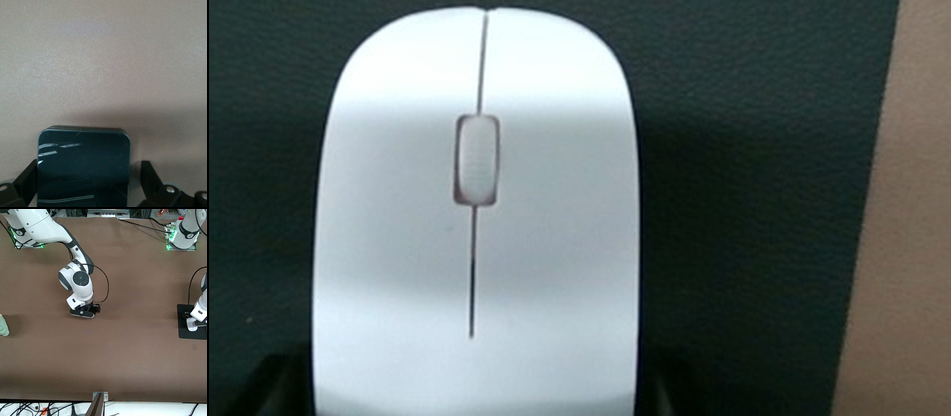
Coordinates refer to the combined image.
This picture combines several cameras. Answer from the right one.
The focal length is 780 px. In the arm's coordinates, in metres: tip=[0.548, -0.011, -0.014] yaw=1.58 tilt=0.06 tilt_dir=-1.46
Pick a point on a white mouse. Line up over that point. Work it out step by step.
White mouse: at (475, 211)
Spot straight below the gripper: (475, 389)
Gap right in the picture ≈ 0.004 m
Gap up in the picture ≈ 0.045 m
Picture right, in the arm's axes = (cos(yaw), sin(yaw)) = (cos(1.58), sin(1.58)) = (-0.009, 1.000)
Picture up, in the arm's axes = (-sin(yaw), cos(yaw)) = (-1.000, -0.009)
Move = gap right × picture right + gap up × picture up = 0.004 × (-0.009, 1.000) + 0.045 × (-1.000, -0.009) = (-0.045, 0.004) m
Target = tip + move = (0.548, -0.011) + (-0.045, 0.004) = (0.503, -0.007) m
Length of the move = √((-0.045)² + 0.004²) = 0.045 m
Lined up to begin with (within 0.02 m)? 0.045 ≥ 0.02, so no
